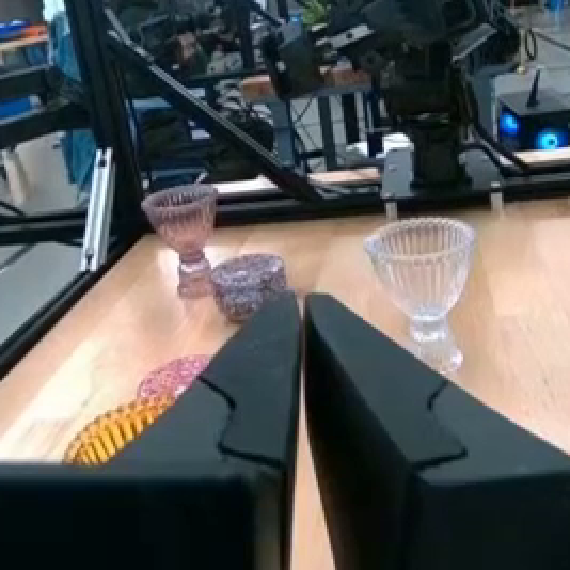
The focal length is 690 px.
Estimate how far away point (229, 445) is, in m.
0.06
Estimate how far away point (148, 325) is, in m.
0.59
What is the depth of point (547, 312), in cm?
49.7
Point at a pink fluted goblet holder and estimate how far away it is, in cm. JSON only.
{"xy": [180, 208], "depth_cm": 60.7}
